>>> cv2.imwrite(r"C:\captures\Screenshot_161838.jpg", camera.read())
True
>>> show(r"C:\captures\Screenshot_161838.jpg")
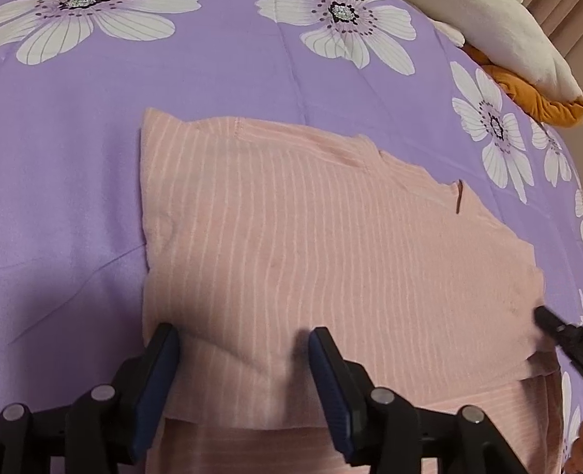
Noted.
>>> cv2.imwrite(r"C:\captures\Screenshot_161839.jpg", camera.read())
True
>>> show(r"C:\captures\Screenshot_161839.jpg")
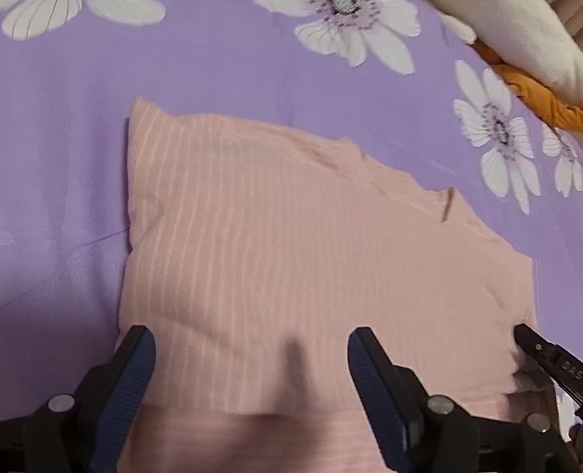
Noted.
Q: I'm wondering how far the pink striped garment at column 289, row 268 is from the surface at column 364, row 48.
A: Roughly 0.320 meters
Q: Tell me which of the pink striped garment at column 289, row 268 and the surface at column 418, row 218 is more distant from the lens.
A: The surface at column 418, row 218
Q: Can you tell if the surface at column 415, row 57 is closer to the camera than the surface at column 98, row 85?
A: No
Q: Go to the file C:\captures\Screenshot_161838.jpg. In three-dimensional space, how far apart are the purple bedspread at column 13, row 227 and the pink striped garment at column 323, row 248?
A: Roughly 0.144 meters
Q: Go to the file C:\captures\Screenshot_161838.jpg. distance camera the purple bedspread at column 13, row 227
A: Roughly 0.099 meters
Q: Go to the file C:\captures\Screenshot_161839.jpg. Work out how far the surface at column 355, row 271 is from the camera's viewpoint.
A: Roughly 0.200 meters
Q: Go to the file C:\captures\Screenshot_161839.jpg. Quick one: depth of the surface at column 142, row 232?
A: Roughly 0.139 meters
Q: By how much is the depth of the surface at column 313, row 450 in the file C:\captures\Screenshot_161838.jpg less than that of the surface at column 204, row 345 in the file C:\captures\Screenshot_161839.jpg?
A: 0.021 meters
